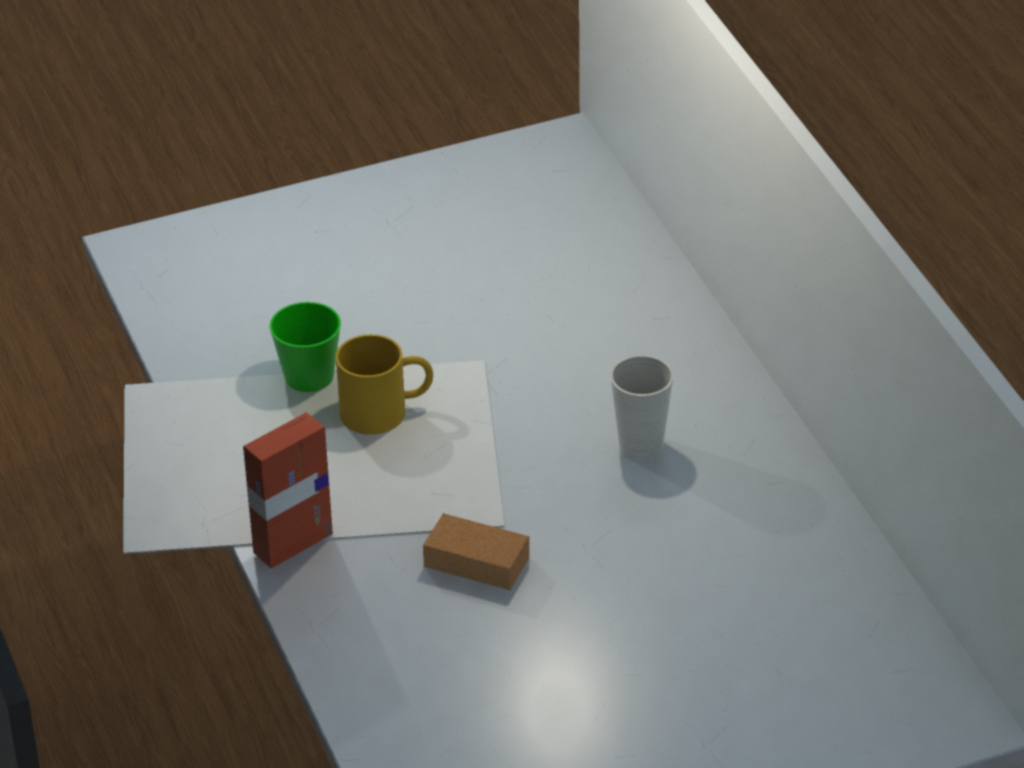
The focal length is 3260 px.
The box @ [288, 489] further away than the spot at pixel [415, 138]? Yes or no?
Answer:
no
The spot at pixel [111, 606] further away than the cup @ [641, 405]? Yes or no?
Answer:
yes
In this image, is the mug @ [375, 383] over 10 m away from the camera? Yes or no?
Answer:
no
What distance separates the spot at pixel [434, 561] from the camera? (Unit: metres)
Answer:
around 3.75 m
